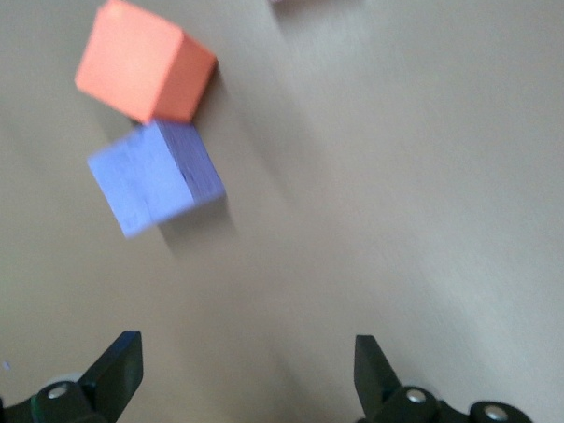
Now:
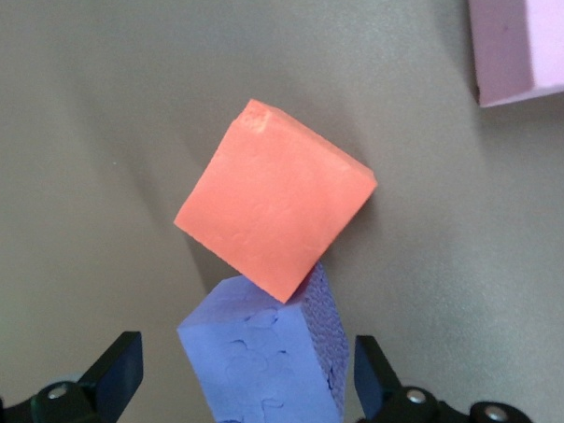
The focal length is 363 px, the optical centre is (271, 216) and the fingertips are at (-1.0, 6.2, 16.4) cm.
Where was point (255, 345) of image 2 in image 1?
[134, 157]
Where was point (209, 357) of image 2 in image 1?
[108, 174]
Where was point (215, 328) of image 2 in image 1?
[110, 153]
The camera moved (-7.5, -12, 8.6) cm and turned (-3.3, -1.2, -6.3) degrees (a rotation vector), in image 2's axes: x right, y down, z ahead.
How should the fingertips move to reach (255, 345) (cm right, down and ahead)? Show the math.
In image 1: (134, 157)
Lens distortion: small
Without the rotation = (134, 157) rotated by (3.3, 1.2, 6.3) degrees = (149, 121)
Disparity in y = 121 - 345 = -224 px
Pixels from centre = 121 - 216 = -95 px
Depth = (focal length * move down - pixels from centre * move ahead) / disparity = (363 * (-12) - (-95) * 8.6) / (-224) = (-4356 - (-817)) / (-224) = -3539 / (-224) = 15.8 cm
Right of the camera = (x - centre x) * depth / focal length = (255 - 271) * 15.8 / 363 = -0.7 cm
Down from the camera = (y - centre y) * depth / focal length = (345 - 216) * 15.8 / 363 = 5.6 cm
Offset = (right, down, depth) - fingertips = (-0.7, 5.6, 15.8) - (-1.0, 6.2, 16.4) = (0.3, -0.6, -0.6) cm
Between the fingers? yes
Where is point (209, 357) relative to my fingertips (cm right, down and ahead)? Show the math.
In image 1: (108, 174)
Lens distortion: small
Without the rotation = (108, 174) rotated by (3.3, 1.2, 6.3) degrees = (122, 136)
Disparity in y = 136 - 357 = -221 px
Pixels from centre = 136 - 216 = -80 px
Depth = (focal length * move down - pixels from centre * move ahead) / disparity = (363 * (-12) - (-80) * 8.6) / (-221) = (-4356 - (-688)) / (-221) = -3668 / (-221) = 16.6 cm
Right of the camera = (x - centre x) * depth / focal length = (209 - 271) * 16.6 / 363 = -2.8 cm
Down from the camera = (y - centre y) * depth / focal length = (357 - 216) * 16.6 / 363 = 6.4 cm
Offset = (right, down, depth) - fingertips = (-2.8, 6.4, 16.6) - (-1.0, 6.2, 16.4) = (-1.8, 0.2, 0.2) cm
Between the fingers? yes
